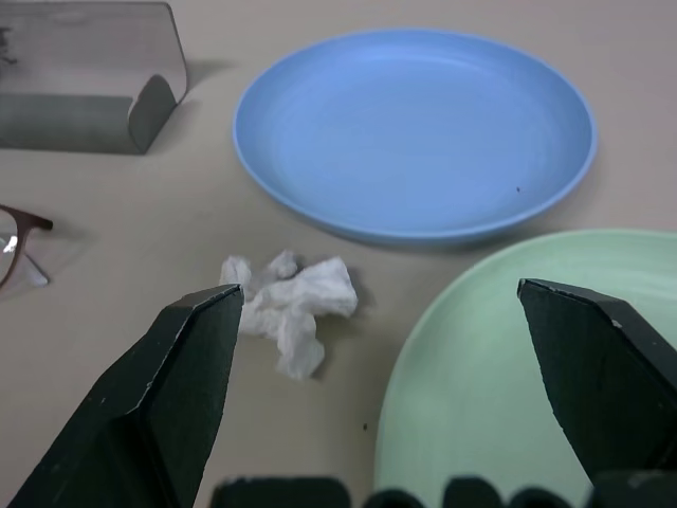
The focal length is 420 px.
**I'm trying to tell which is farther from the camera, pixel (545, 331) or the crumpled white tissue at (288, 308).
(a) the crumpled white tissue at (288, 308) (b) pixel (545, 331)**
a

**Depth estimate for pixel (626, 222), please.
(a) 0.409 metres (b) 0.194 metres (c) 0.092 metres (d) 0.044 metres**
b

**How much distance separates the camera from pixel (568, 222)?
(a) 0.195 metres (b) 0.118 metres**
a

**Please determine whether pixel (327, 316) is closer to the camera than pixel (595, 162).
(a) No (b) Yes**
b

**Distance from pixel (568, 222) to the crumpled white tissue at (288, 308)?
(a) 0.085 metres (b) 0.137 metres**
b

**Give me the difference in range between pixel (614, 183) and pixel (585, 350), the first being farther.
(a) 0.132 metres (b) 0.237 metres**
a

**How distant is pixel (545, 331) from pixel (614, 183)?
(a) 0.307 metres (b) 0.160 metres**
b

